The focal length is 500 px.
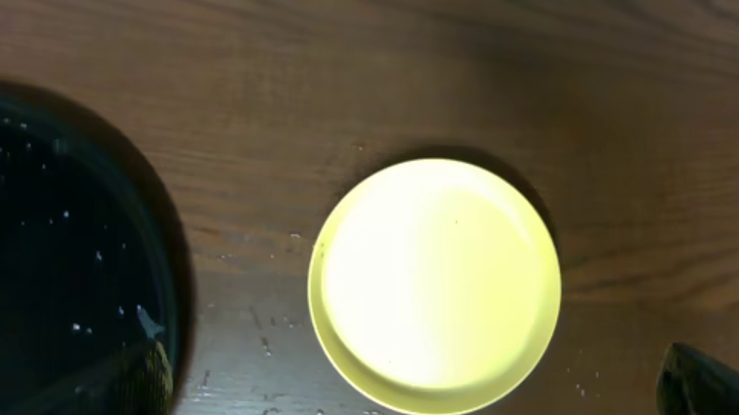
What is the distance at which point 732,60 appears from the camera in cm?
40.8

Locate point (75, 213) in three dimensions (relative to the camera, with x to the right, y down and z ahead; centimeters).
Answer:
(-21.9, 0.5, 38.8)

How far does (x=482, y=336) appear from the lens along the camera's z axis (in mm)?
375

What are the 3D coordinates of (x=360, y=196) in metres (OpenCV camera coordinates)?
(-0.006, -0.008, 0.377)

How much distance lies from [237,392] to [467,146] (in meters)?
0.26

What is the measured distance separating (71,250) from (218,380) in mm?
147

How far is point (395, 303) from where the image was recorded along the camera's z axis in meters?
0.38

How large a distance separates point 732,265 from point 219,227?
0.42 metres

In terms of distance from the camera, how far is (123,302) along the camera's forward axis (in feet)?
1.25

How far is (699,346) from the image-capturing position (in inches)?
15.02

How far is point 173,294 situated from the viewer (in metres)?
0.38

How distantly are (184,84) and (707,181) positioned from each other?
0.44 meters

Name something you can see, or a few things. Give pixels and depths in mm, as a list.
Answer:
- table [687,84]: 406 mm
- yellow plate [435,284]: 381 mm

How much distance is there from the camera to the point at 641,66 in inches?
16.05

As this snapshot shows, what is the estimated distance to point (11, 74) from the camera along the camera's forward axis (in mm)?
410
